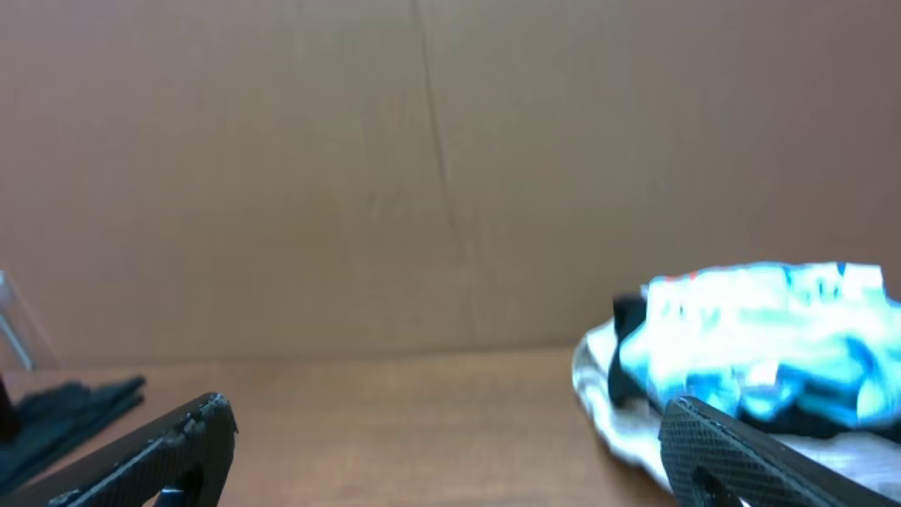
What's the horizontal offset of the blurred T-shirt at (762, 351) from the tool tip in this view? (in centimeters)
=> 23.5 centimeters to the right.
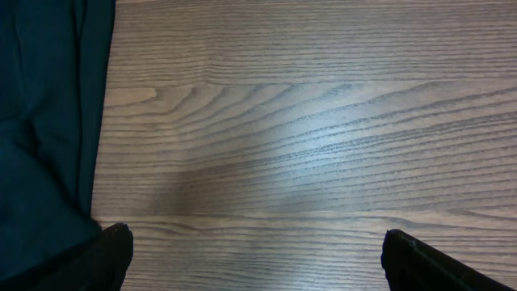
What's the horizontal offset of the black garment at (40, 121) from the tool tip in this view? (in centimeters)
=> 20.1 centimeters to the left.
